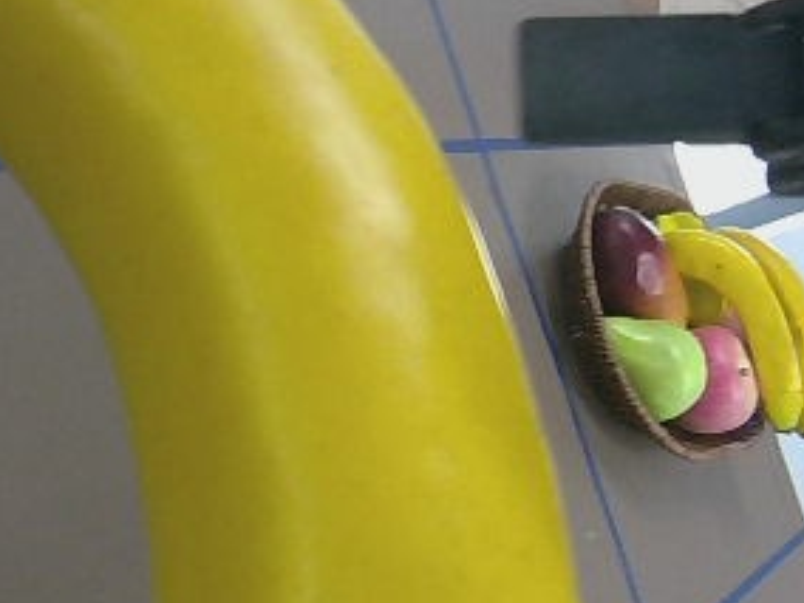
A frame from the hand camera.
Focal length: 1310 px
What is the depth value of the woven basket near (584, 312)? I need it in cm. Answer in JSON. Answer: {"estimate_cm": 95.8}
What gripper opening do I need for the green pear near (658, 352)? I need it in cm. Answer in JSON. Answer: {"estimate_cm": 6.1}
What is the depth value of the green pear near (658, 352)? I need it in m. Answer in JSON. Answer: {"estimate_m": 0.960}
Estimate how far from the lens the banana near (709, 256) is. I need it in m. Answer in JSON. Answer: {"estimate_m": 1.037}
